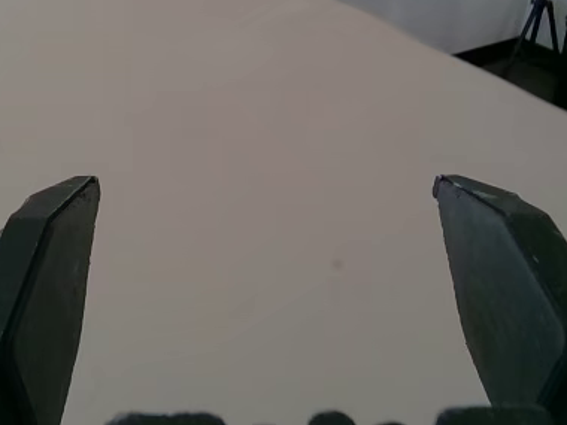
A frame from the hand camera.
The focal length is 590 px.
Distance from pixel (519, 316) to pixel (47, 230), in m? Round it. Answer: 0.08 metres
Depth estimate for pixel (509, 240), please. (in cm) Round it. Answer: 10 centimetres
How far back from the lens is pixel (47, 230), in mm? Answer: 95 millimetres
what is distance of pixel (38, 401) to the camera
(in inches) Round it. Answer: 3 inches
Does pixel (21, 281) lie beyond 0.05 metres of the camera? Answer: yes
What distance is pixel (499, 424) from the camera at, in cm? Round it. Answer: 7 centimetres
